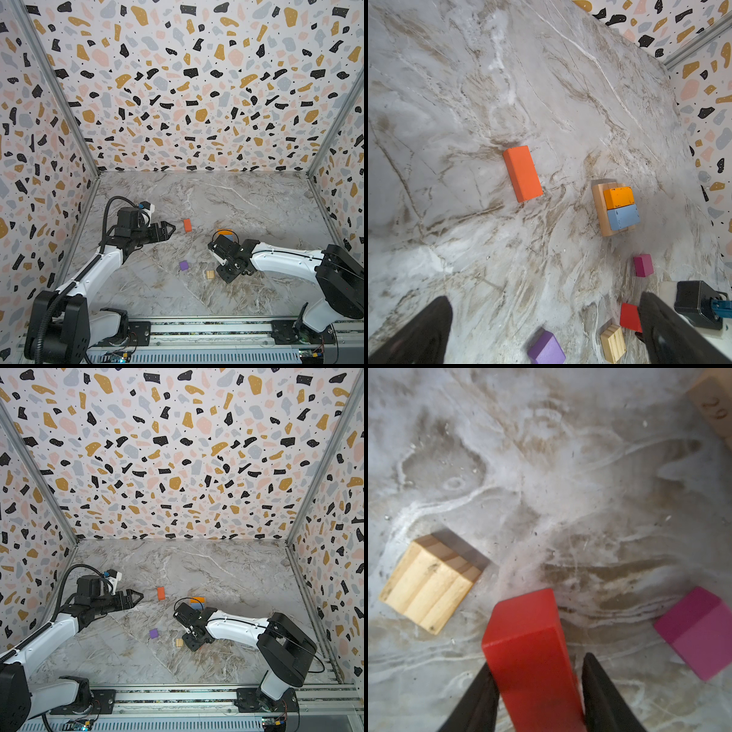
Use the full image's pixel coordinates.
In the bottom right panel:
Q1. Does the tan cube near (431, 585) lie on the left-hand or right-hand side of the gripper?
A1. Left, as far as I can tell.

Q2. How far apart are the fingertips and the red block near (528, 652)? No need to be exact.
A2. roughly 2 centimeters

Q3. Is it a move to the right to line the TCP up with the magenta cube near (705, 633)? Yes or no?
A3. yes

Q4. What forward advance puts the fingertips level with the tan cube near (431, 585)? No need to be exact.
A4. Still 1 centimeter.

